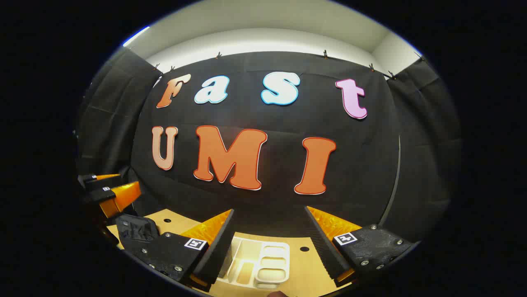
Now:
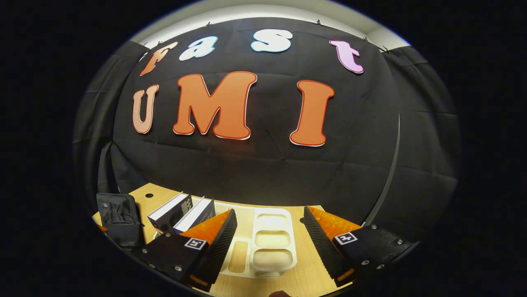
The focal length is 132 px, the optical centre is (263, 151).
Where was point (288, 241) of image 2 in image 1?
[284, 264]
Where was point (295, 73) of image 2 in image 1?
[301, 130]
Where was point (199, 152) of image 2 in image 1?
[217, 195]
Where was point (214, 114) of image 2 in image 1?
[230, 168]
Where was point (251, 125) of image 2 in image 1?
[262, 177]
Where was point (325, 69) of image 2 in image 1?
[329, 121]
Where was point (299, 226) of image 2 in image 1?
[295, 253]
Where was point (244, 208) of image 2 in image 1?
[254, 241]
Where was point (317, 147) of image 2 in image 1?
[318, 195]
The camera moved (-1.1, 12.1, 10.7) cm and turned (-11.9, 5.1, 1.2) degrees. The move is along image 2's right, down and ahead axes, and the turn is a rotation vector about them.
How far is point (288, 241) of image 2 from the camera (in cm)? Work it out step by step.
Same point in image 1: (284, 264)
Lens distortion: too large to triangulate
Depth by eye ≈ 22.8 cm
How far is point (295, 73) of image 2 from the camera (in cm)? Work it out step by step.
Same point in image 1: (301, 130)
Lens distortion: too large to triangulate
Depth by eye ≈ 42.0 cm
